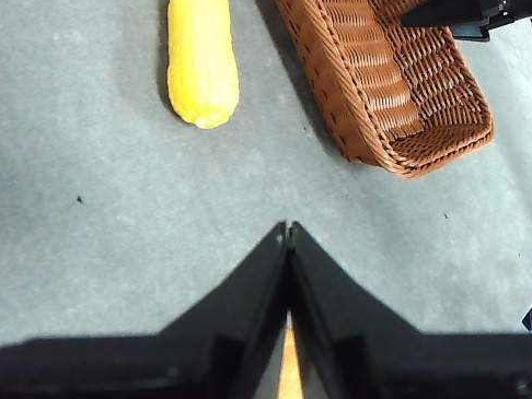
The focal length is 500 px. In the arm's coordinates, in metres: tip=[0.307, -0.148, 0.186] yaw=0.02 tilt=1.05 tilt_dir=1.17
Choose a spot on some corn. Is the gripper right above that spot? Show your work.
Corn: pixel (201, 42)
Where the gripper would land: (88, 339)
Gap right in the picture ≈ 0.023 m
Gap up in the picture ≈ 0.180 m
Picture right, in the arm's axes = (cos(yaw), sin(yaw)) = (cos(0.02), sin(0.02)) = (1.000, 0.020)
Picture up, in the arm's axes = (-sin(yaw), cos(yaw)) = (-0.020, 1.000)
Move = gap right · picture right + gap up · picture up = 0.023 · (1.000, 0.020) + 0.180 · (-0.020, 1.000) = (0.019, 0.180) m
Target = tip + move = (0.307, -0.148) + (0.019, 0.180) = (0.326, 0.032) m
Distance to move = √(0.019² + 0.180²) = 0.181 m
Lined up (within 0.02 m)? 0.181 ≥ 0.02, so no
